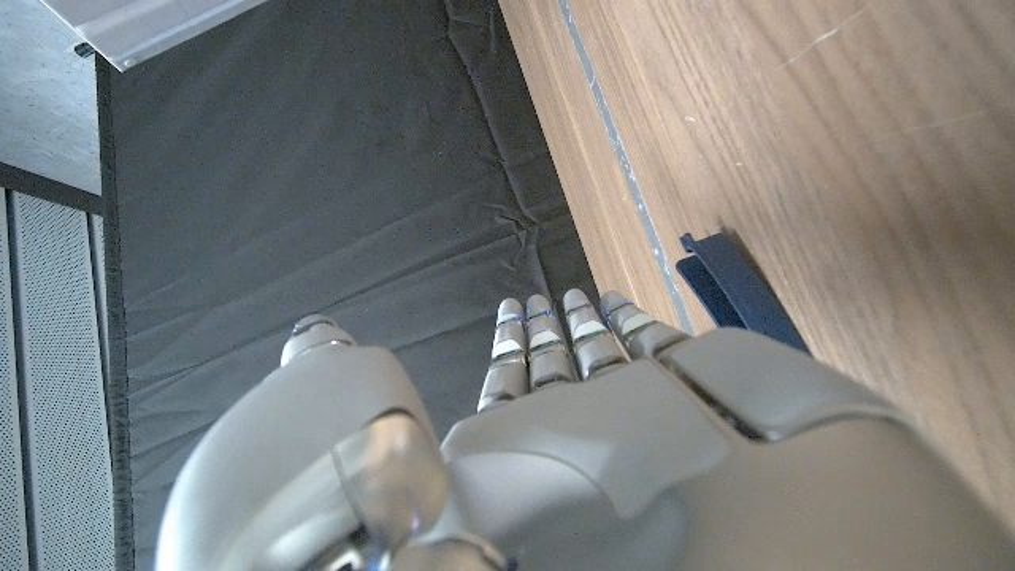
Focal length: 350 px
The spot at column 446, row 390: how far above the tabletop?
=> It's 26.8cm up.
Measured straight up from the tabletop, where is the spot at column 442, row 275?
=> Its height is 22.8cm.
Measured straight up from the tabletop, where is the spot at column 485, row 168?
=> Its height is 11.0cm.
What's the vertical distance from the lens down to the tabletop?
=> It's 11.7cm up.
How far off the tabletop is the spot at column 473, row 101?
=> It's 9.5cm up.
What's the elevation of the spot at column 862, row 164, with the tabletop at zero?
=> It's 0.0cm up.
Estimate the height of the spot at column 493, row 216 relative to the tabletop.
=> Its height is 12.0cm.
